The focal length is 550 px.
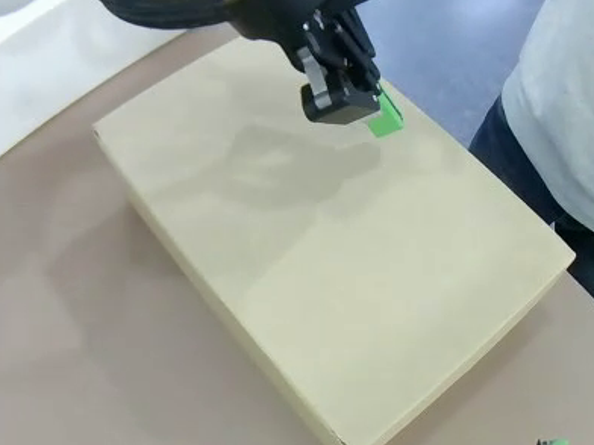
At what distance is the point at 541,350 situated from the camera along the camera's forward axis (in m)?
0.444

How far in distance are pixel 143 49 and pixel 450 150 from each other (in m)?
0.422

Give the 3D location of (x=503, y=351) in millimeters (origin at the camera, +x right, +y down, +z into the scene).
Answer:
(181, 111, 447)

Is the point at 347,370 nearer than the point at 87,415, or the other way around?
the point at 347,370

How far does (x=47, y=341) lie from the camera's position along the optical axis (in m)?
0.477

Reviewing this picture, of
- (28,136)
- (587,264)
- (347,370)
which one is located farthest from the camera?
(587,264)

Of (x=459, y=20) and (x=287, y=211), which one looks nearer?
(x=287, y=211)

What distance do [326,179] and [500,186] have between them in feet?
0.428

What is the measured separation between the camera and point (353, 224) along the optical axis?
1.251 feet

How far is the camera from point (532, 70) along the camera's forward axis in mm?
592

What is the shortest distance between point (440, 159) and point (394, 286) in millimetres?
112

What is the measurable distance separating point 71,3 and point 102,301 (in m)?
0.313

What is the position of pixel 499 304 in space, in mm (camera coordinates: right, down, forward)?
(135, 53, 345)

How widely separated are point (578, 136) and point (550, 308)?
7.87 inches

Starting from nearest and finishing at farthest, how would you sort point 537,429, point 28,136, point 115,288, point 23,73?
point 537,429 → point 115,288 → point 23,73 → point 28,136

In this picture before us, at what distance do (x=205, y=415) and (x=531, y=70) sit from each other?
1.695ft

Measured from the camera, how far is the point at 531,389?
1.403ft

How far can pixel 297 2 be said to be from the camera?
0.902 ft

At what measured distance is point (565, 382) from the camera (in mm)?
428

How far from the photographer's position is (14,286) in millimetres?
508

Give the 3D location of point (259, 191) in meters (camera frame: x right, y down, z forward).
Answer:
(-0.027, -0.023, 0.399)

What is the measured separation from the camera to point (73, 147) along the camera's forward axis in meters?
0.591

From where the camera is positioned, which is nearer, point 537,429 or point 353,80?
point 353,80
